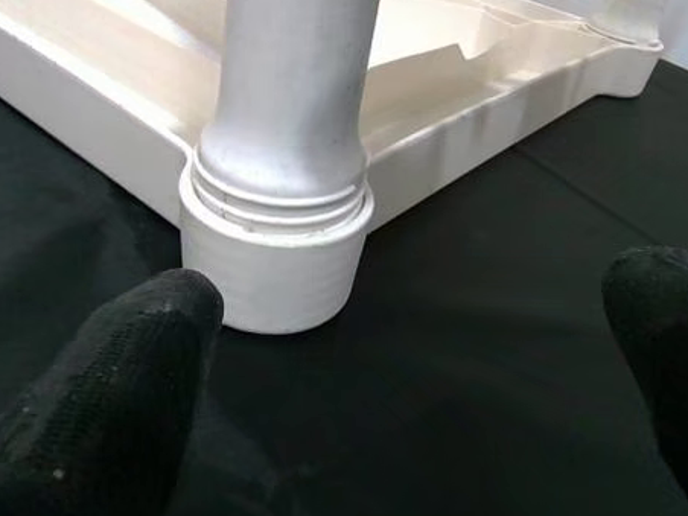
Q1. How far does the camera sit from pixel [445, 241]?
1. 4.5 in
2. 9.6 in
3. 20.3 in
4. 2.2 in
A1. 2.

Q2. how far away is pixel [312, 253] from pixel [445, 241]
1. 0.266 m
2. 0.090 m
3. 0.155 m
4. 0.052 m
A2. 2.

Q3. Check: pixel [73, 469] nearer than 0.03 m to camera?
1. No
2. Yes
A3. 1.

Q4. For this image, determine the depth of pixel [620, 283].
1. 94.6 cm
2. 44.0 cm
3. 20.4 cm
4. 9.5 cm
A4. 4.

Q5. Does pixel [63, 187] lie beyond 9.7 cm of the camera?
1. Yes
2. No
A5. 1.

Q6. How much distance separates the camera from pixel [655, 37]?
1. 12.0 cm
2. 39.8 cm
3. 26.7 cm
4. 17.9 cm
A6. 2.

